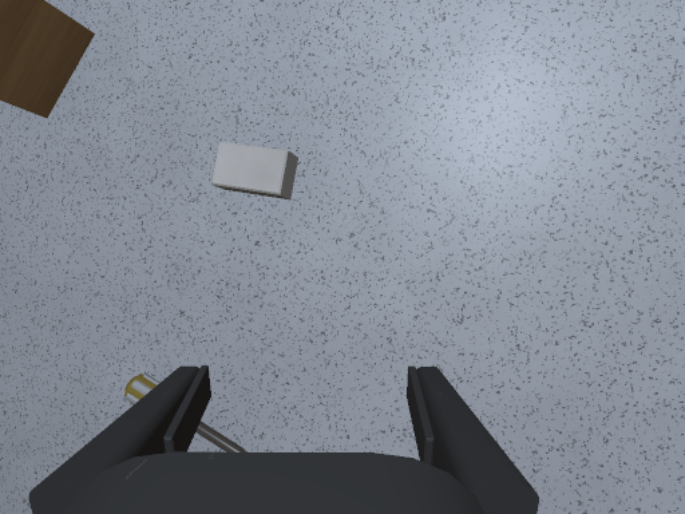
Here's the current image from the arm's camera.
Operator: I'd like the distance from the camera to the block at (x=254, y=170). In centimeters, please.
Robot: 28.8 cm.
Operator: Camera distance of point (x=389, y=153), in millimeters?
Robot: 288 mm.
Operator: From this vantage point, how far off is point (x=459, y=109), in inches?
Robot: 11.0 in.
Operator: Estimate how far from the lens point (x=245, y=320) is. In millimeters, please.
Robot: 307 mm.
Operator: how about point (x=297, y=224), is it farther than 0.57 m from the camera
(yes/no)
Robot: No.
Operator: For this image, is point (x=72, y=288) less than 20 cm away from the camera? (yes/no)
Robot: No.
